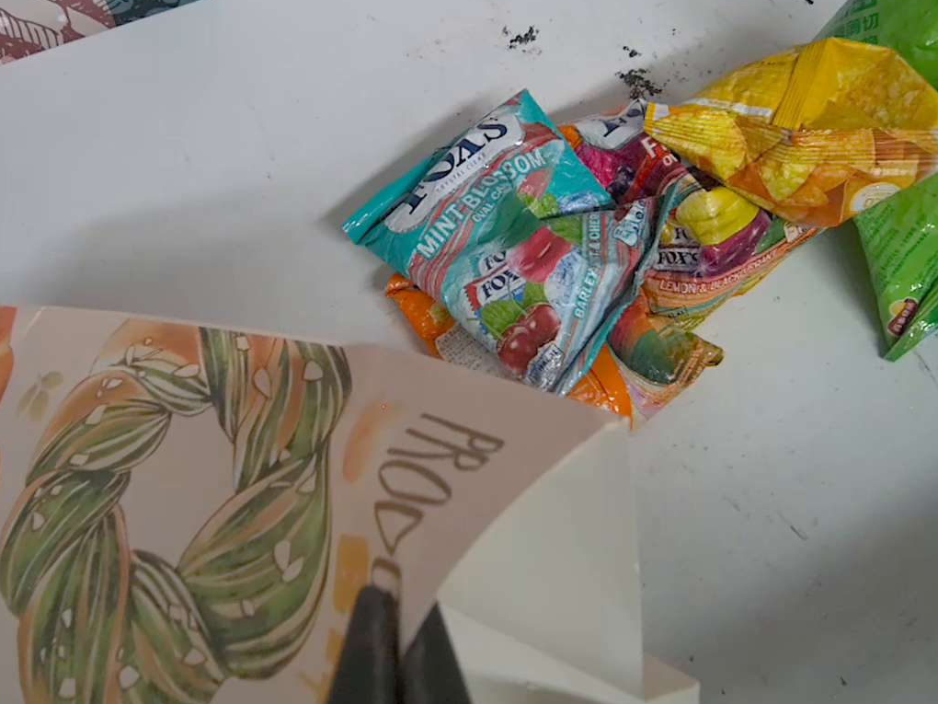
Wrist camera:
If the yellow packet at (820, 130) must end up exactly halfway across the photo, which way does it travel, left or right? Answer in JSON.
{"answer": "left"}
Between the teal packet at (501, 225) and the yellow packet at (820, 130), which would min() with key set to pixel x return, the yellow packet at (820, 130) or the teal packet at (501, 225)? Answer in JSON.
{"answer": "the teal packet"}
